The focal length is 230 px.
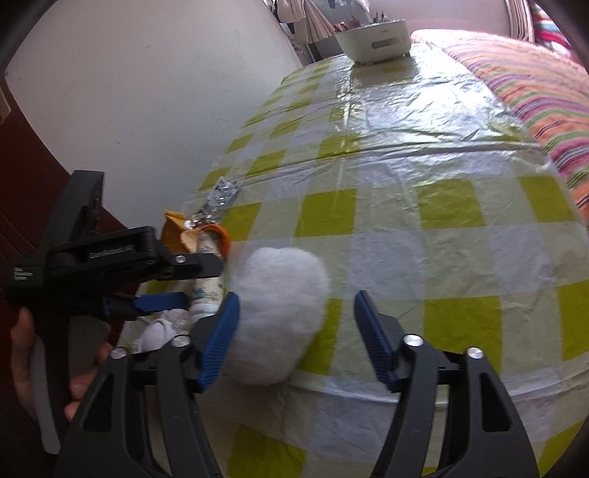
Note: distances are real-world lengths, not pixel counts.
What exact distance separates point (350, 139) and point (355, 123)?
0.044 m

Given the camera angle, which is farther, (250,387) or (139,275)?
(250,387)

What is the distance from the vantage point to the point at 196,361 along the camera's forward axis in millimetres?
71

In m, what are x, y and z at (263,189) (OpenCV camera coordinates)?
(-0.041, -0.065, 0.276)

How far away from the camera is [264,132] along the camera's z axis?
39.7 cm

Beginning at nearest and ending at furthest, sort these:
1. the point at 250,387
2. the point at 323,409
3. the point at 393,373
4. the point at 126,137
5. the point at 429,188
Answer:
the point at 393,373
the point at 323,409
the point at 250,387
the point at 429,188
the point at 126,137

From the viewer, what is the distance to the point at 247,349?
115mm

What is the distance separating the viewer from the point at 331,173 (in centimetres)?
23.6

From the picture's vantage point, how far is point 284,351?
0.392ft

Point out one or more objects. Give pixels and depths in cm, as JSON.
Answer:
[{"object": "fluffy white toy", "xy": [280, 309], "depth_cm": 12.2}]

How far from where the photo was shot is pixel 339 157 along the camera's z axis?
0.248m

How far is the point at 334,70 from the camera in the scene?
516 mm

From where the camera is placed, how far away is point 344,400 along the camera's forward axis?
110 millimetres

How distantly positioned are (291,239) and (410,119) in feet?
0.730

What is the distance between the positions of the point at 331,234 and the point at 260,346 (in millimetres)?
110

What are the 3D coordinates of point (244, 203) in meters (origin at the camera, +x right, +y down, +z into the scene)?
(-0.063, -0.047, 0.275)

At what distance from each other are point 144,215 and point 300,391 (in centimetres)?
53.5

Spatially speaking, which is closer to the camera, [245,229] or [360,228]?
[360,228]
